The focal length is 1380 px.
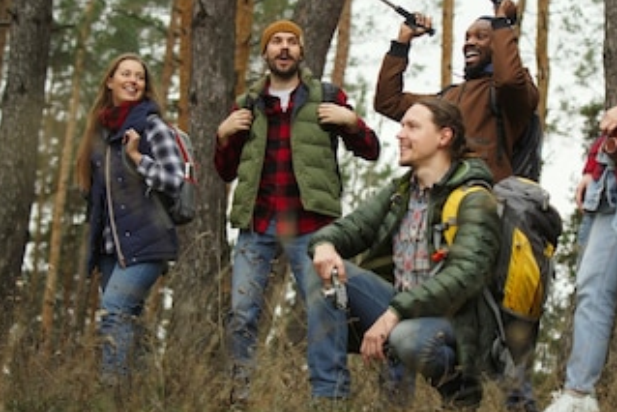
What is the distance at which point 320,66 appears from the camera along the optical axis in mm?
9169

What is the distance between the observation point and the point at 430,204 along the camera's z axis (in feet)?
18.3

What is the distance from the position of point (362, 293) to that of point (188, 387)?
1.08 meters

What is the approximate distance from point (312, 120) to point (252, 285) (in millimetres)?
876

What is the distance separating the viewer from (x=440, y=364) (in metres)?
5.26

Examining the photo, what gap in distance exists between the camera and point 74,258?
28796 millimetres

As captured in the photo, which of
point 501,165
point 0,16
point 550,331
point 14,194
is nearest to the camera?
point 501,165

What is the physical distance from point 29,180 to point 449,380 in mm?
5625

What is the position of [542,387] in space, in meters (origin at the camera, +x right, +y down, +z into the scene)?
(1.30, 1.01, 7.69)

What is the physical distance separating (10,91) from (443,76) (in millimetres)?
10762

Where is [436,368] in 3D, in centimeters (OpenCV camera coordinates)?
(49, 62, 527)

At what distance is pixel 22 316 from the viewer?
5901mm

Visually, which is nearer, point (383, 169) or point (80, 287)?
point (80, 287)

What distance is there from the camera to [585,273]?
529cm

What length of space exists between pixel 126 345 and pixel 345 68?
18.3 m

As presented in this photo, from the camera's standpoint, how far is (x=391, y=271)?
5.83m

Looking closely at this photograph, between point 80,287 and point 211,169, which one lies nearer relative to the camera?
point 80,287

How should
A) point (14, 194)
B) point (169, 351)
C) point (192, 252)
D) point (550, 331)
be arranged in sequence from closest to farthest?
point (169, 351) < point (192, 252) < point (14, 194) < point (550, 331)

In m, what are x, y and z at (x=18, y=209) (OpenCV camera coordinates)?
(-2.11, 0.02, 10.26)

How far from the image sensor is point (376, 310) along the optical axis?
567 cm

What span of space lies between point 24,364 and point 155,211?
1.27 m

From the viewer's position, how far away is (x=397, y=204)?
5.76 m
